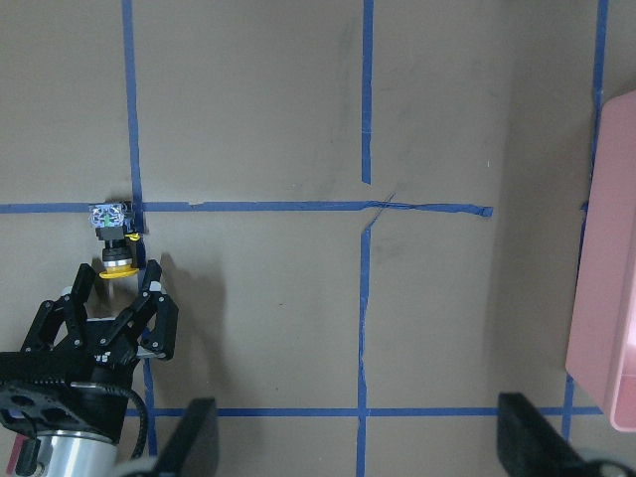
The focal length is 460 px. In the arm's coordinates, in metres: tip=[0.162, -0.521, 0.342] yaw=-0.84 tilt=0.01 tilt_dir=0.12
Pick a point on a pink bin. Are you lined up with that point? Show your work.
Pink bin: pixel (601, 353)
Where the gripper would land: (332, 263)
Offset right in the image ≈ 0.255 m
Offset up in the image ≈ -0.082 m
Image right, in the arm's axes = (cos(yaw), sin(yaw)) = (cos(-0.84), sin(-0.84)) = (0.667, -0.745)
Image up, in the arm's axes = (-sin(yaw), cos(yaw)) = (0.745, 0.667)
Move = offset right × image right + offset up × image up = 0.255 × (0.667, -0.745) + (-0.082) × (0.745, 0.667) = (0.109, -0.245) m
New position = tip + move = (0.162, -0.521) + (0.109, -0.245) = (0.271, -0.766) m
Length of the move = √(0.109² + (-0.245)²) = 0.268 m
Lined up (within 0.02 m)? 0.268 ≥ 0.02, so no
